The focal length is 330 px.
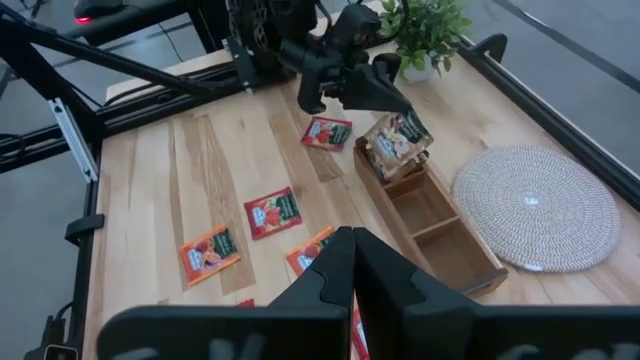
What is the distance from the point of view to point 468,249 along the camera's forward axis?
15.18 inches

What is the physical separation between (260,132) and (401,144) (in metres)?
0.282

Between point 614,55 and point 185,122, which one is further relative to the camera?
point 614,55

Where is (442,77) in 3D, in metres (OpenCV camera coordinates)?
(0.229, -0.197, 0.605)

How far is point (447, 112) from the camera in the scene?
552 mm

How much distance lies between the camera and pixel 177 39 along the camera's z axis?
7.334 ft

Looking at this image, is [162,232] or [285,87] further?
[285,87]

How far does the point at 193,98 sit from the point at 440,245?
0.531 m

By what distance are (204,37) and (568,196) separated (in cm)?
95.2

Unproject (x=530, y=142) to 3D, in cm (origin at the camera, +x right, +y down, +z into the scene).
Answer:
(32.2, -6.2, 49.3)

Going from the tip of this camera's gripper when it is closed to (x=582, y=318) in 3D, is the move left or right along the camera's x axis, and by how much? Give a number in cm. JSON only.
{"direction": "right", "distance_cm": 1.8}

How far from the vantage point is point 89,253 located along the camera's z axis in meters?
0.487

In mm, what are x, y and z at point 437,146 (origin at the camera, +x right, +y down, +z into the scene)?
(186, -57, 514)

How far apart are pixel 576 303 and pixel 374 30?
1.298 feet

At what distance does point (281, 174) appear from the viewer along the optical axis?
52.4 cm

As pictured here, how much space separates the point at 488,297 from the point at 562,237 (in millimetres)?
124

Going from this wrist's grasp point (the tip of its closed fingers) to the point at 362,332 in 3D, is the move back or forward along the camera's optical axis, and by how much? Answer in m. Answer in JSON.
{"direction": "forward", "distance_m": 0.259}

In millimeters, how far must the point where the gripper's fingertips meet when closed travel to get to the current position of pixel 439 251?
335

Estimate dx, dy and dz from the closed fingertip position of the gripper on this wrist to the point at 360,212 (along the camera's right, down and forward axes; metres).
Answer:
(0.047, 0.024, 0.354)

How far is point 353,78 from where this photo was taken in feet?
1.290

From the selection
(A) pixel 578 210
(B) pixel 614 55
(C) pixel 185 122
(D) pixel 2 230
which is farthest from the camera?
(B) pixel 614 55

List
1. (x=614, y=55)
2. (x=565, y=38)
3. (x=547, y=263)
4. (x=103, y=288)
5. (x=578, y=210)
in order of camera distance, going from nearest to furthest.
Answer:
(x=547, y=263)
(x=578, y=210)
(x=103, y=288)
(x=614, y=55)
(x=565, y=38)

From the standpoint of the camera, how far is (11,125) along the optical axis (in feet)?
7.152

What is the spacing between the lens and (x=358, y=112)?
1.910 ft

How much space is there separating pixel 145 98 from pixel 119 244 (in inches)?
12.73

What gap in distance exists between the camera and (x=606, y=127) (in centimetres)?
150.0

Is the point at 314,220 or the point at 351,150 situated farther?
the point at 351,150
